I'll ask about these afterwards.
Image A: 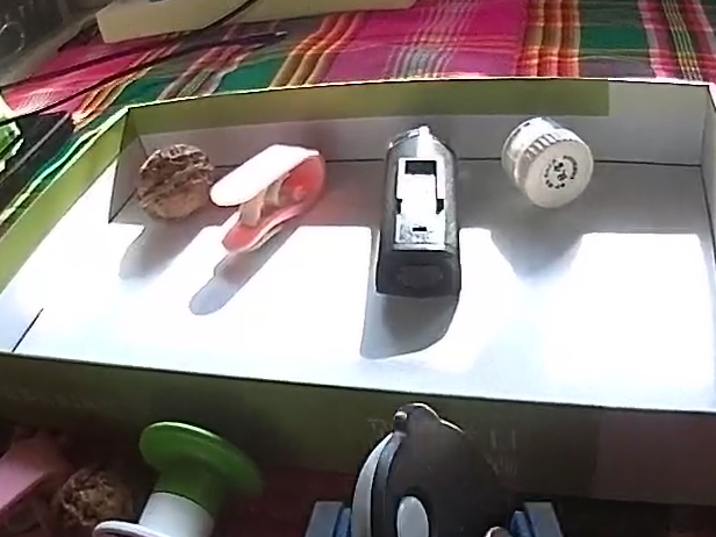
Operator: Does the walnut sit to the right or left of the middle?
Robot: left
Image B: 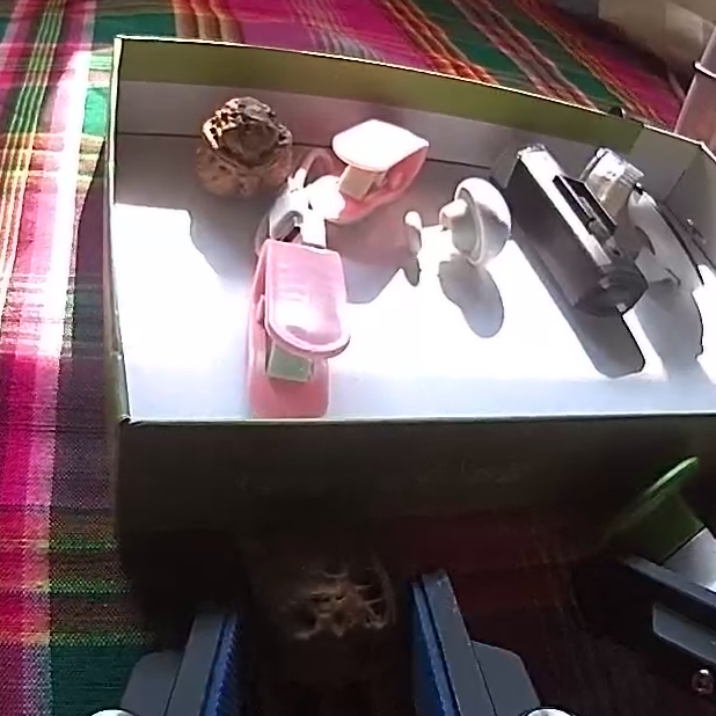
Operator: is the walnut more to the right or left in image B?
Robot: left
